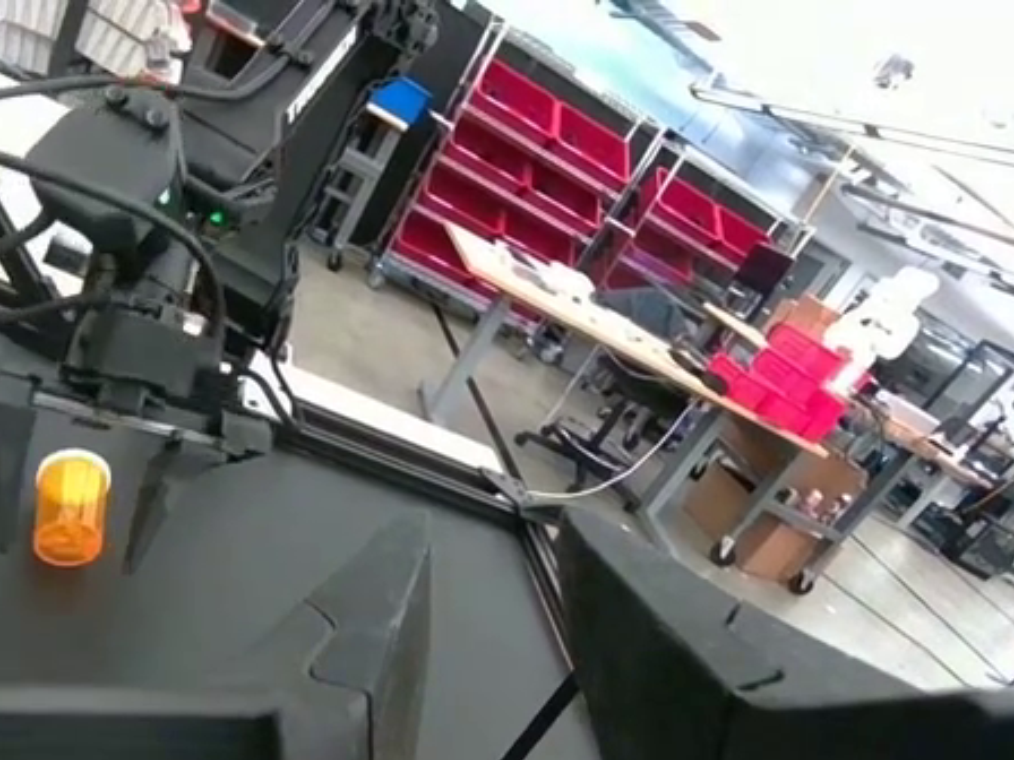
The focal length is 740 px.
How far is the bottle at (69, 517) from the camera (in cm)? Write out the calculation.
Actual span ≈ 7.5 cm
Edge pixels: (66, 567), (75, 448)
Span in pixels = √((75 − 66)² + (567 − 448)²) = 119 px
Depth = focal length × actual span / span in pixels = 740 × 7.5 / 119 = 46.6 cm
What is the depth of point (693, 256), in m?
4.64
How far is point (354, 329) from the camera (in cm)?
368.6
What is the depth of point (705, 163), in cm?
466.6
